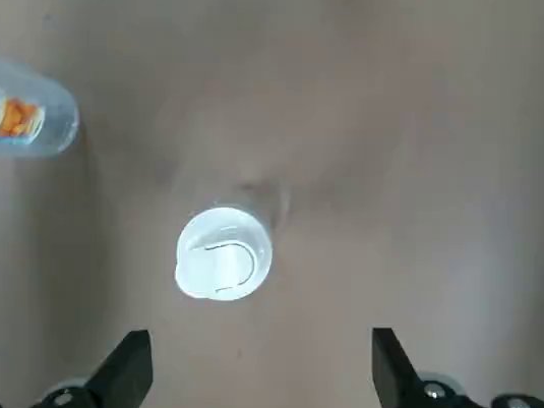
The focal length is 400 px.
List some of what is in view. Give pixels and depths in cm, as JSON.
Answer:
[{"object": "white cap", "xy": [224, 254], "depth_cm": 21.9}]

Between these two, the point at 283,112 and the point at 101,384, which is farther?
the point at 283,112

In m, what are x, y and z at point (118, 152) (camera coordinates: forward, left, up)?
(0.466, 0.179, 0.061)

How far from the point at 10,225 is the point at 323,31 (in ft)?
1.422

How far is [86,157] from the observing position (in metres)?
0.466

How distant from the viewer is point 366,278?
48.4 cm

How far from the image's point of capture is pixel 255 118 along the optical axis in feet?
1.518

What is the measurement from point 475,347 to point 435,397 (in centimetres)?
47.9

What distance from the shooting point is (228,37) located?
1.486 feet

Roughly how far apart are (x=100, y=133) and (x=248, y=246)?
1.060ft

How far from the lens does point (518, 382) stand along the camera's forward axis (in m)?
0.500

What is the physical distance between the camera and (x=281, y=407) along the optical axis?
1.640 feet

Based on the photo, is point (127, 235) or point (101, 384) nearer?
point (101, 384)

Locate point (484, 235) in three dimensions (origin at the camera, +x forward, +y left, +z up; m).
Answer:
(0.480, -0.265, -0.039)

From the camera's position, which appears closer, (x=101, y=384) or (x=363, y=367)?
(x=101, y=384)

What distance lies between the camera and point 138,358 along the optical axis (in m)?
0.133

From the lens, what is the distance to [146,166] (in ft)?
1.534

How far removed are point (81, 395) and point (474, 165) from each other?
48.1cm
